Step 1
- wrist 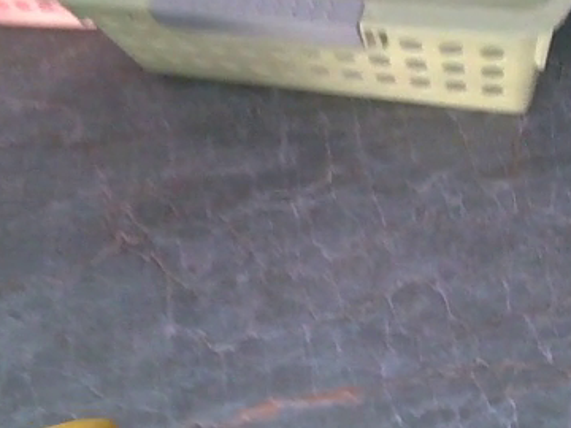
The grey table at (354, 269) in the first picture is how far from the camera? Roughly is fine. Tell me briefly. That's 260 mm.
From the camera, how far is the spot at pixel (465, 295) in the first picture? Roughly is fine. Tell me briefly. 242 mm from the camera.
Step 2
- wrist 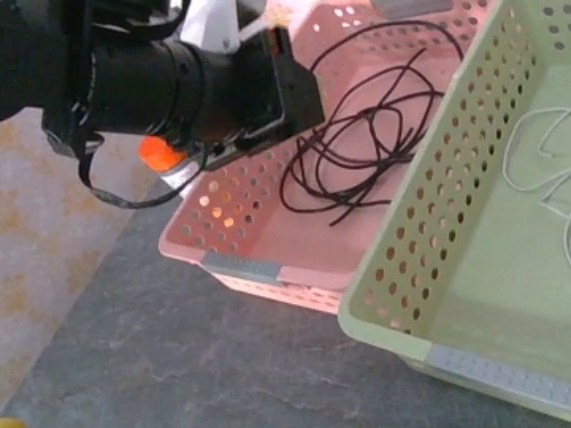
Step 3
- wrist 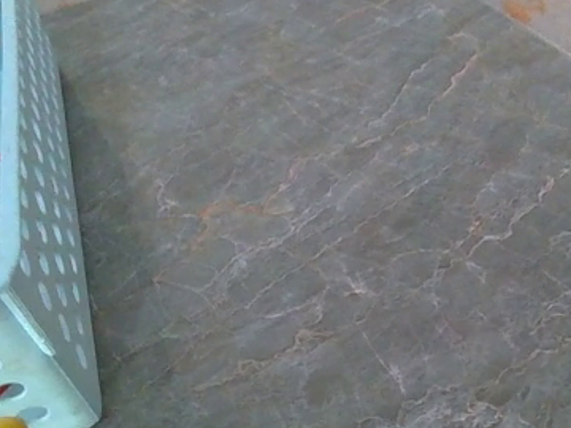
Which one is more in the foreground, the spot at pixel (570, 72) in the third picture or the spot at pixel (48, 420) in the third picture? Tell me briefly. The nearer one is the spot at pixel (48, 420) in the third picture.
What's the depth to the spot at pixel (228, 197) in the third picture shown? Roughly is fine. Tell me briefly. The camera is 286 mm from the spot at pixel (228, 197) in the third picture shown.
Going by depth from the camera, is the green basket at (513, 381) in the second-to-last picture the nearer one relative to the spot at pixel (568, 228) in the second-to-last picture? Yes
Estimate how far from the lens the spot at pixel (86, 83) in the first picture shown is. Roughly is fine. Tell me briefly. The camera is 340 mm from the spot at pixel (86, 83) in the first picture shown.
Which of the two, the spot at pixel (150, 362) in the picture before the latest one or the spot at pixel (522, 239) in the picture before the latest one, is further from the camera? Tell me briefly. The spot at pixel (150, 362) in the picture before the latest one lies farther out.
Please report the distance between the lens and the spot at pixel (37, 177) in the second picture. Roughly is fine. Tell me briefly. The depth is 733 mm.
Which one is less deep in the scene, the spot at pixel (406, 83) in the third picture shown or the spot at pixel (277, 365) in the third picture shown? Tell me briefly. The spot at pixel (277, 365) in the third picture shown is nearer the lens.
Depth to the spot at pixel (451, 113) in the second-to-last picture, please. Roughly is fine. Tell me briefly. The spot at pixel (451, 113) in the second-to-last picture sits about 394 mm away.
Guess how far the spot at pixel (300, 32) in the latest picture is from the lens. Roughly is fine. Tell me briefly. Roughly 381 mm.
